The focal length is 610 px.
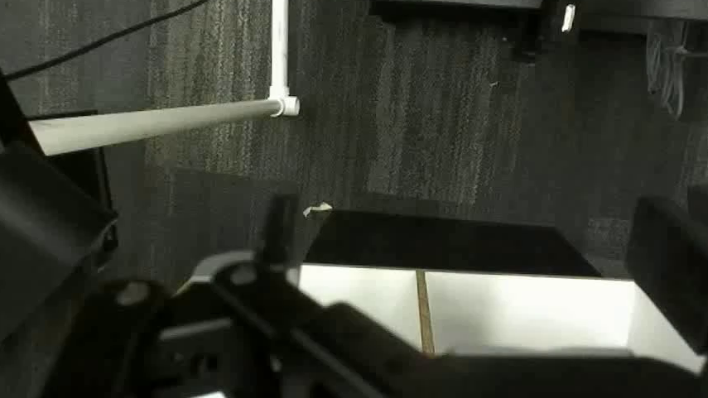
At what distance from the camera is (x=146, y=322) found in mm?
100

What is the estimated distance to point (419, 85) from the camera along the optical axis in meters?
1.32

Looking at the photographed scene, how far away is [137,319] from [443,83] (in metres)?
1.26

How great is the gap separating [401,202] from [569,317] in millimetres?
576

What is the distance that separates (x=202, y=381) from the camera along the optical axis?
11.6 centimetres

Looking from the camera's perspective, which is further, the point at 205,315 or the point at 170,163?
the point at 170,163

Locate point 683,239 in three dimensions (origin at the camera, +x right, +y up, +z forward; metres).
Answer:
(0.074, -0.009, 0.136)

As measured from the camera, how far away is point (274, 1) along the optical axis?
49.43 inches

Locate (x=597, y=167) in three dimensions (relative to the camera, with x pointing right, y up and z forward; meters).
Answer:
(0.527, 0.069, 1.315)

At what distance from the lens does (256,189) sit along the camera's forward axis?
4.593 feet

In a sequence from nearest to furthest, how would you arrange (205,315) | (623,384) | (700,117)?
(623,384), (205,315), (700,117)

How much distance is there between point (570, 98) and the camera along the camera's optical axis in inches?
50.90

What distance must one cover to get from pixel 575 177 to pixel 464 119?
0.889 ft

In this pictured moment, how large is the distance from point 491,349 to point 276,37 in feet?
2.52

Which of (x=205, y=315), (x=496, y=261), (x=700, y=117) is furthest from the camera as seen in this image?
(x=700, y=117)

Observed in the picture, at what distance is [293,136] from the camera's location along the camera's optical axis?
136.6cm

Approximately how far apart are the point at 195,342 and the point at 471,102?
49.49 inches

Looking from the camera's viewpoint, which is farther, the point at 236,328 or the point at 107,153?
the point at 107,153

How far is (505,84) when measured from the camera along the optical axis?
1299 millimetres

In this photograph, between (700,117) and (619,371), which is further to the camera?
(700,117)

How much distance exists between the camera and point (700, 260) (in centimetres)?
13.0

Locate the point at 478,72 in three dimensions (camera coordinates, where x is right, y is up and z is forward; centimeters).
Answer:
(26.7, 27.3, 129.9)

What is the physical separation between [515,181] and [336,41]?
1.633ft
